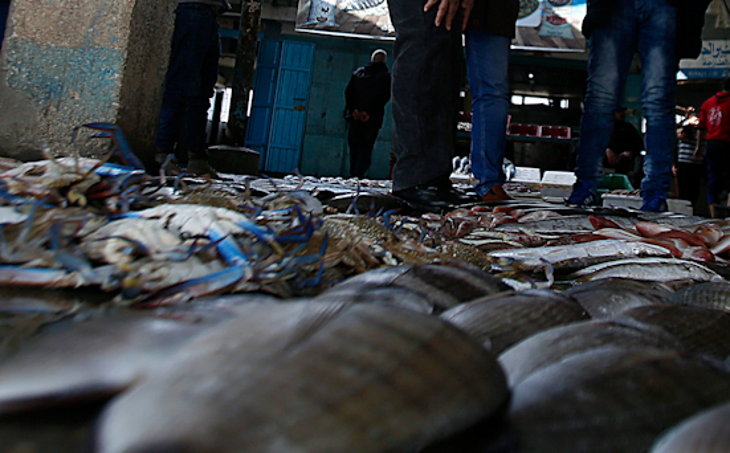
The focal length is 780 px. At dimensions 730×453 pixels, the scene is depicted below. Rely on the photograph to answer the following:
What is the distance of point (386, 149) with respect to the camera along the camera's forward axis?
45.0 ft

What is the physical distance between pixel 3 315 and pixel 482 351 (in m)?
0.90

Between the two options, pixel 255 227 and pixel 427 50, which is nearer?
pixel 255 227

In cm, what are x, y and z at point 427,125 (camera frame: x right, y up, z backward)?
(29, 46, -341)

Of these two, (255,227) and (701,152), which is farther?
(701,152)

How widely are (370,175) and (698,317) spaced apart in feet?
40.0

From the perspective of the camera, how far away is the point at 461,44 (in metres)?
3.57

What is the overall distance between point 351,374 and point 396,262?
133 cm

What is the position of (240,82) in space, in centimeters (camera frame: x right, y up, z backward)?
(-154, 188, -1009)

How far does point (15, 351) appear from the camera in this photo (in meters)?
1.13

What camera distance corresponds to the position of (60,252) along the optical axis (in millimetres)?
1754

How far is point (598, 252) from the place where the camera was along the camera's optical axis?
7.47 feet

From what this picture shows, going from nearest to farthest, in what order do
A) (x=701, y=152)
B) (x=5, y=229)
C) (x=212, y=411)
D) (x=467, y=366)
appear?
(x=212, y=411) < (x=467, y=366) < (x=5, y=229) < (x=701, y=152)

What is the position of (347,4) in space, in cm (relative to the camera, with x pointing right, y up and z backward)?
(-26, 374, -1279)

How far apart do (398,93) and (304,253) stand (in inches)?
66.6

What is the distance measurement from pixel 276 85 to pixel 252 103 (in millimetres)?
538

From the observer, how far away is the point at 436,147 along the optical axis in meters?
3.44

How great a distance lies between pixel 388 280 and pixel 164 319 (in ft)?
1.68

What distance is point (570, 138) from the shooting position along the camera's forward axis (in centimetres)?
1129

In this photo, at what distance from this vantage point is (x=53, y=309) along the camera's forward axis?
152 cm

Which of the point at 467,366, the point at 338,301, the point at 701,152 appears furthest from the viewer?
the point at 701,152

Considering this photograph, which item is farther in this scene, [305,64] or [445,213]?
[305,64]

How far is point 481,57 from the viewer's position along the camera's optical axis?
12.6ft
